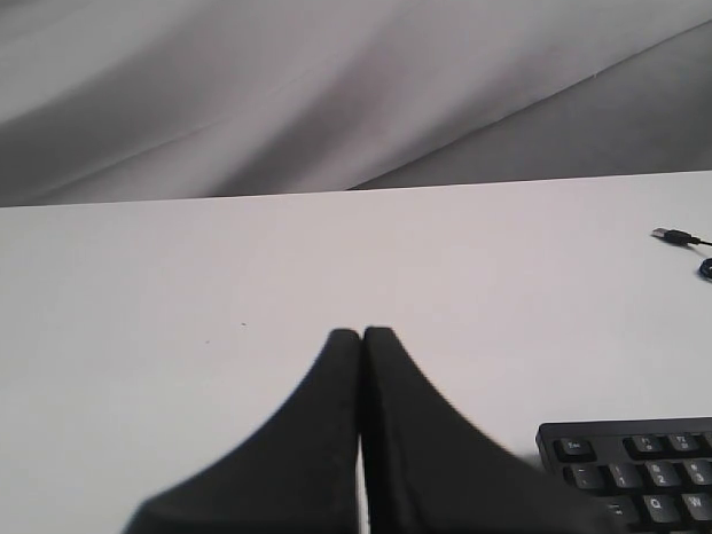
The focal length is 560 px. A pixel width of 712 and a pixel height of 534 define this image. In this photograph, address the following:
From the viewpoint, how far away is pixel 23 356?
1.443 feet

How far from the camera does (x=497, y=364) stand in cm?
39.5

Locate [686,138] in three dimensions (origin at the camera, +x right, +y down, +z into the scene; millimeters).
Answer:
(492, -193, 841)

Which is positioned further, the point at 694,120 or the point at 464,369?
the point at 694,120

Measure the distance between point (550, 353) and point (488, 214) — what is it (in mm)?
209

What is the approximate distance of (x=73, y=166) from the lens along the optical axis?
0.90 meters

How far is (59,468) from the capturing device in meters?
0.35

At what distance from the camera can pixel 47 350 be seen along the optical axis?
445 mm

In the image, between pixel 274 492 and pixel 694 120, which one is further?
pixel 694 120

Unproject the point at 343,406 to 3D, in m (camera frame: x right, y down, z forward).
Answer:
(-0.002, 0.021, 0.086)

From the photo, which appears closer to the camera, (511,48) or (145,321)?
(145,321)

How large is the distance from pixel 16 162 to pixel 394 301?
28.48 inches

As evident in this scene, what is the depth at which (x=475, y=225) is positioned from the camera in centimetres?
56.1

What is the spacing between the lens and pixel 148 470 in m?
0.34

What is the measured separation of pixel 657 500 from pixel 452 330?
0.18m

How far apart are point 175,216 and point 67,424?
0.952 feet

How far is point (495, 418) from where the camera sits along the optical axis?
0.35m

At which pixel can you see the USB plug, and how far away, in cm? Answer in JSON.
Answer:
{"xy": [677, 235], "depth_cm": 51.3}
